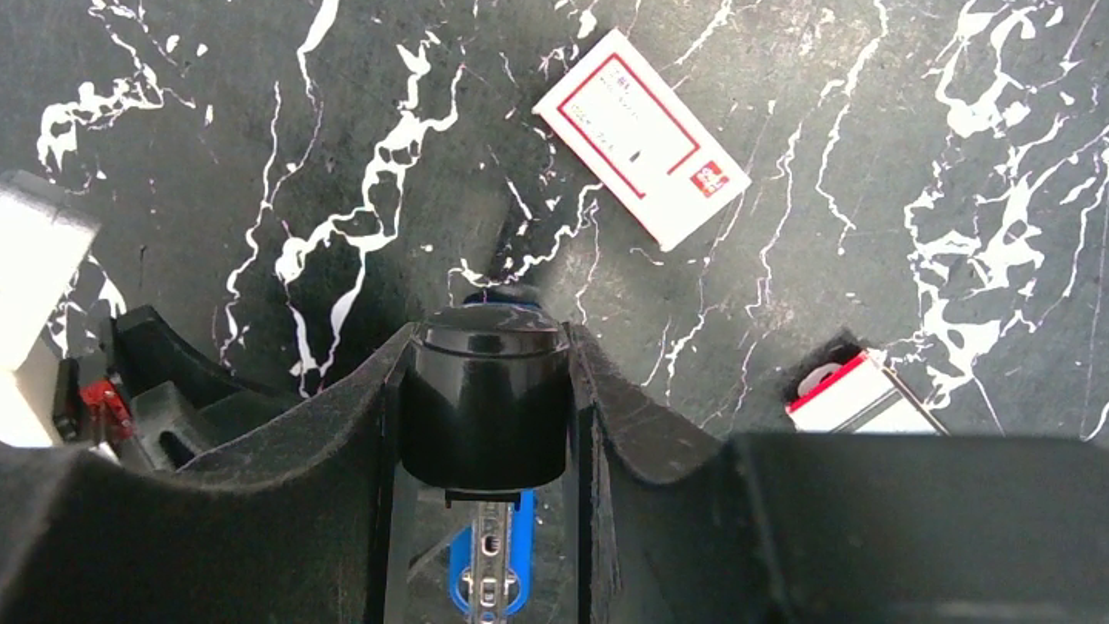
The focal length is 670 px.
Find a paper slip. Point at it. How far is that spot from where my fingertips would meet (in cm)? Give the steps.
Where the fingertips would meet: pixel (492, 340), depth ≈ 14.9 cm
Paper slip: pixel (615, 111), depth ≈ 22.2 cm
Ahead = object depth - fingertip depth = 22.2 - 14.9 = 7.3 cm
Right of the fingertips ≈ 3.7 cm
Down from the fingertips ≈ -6.7 cm
Straight-line distance = √(ahead² + right² + down²) = √(7.3² + 3.7² + (-6.7)²) = 10.6 cm
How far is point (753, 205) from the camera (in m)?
0.241
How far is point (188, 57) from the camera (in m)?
0.250
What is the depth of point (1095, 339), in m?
0.241
